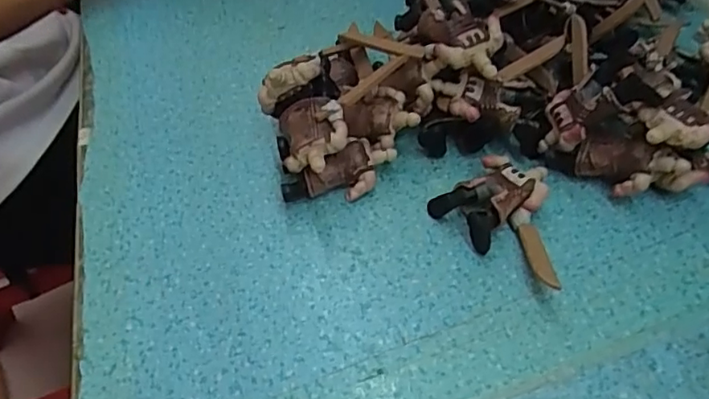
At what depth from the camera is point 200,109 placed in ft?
1.19

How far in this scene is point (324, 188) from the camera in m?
0.30

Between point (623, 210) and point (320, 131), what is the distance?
15.3 centimetres

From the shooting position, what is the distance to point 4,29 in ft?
1.36

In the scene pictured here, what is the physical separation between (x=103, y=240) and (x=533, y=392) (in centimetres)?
21.3

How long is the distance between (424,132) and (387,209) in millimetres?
48

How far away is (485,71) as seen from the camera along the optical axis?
0.969ft

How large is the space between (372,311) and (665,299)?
12.6cm

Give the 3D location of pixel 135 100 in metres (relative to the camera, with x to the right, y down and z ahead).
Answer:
(-0.139, -0.063, 0.375)

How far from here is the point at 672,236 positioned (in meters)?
0.28

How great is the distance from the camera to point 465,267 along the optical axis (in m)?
0.27

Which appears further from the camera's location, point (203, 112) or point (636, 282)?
point (203, 112)

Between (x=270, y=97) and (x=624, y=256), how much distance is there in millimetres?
185

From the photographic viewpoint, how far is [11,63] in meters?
0.55

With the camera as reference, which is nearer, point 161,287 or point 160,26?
point 161,287

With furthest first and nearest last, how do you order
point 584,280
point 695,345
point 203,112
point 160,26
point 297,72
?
point 160,26 → point 203,112 → point 297,72 → point 584,280 → point 695,345

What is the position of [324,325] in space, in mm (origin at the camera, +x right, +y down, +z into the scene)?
(-13, 54, 255)

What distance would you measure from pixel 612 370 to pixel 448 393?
0.213 feet

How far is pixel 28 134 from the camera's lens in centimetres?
51.8

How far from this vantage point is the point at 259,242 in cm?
28.7

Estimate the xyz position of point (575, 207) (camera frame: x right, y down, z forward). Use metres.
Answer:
(0.109, 0.004, 0.291)

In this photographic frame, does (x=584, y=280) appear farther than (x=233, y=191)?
No

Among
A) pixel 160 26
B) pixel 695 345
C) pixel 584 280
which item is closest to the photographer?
pixel 695 345
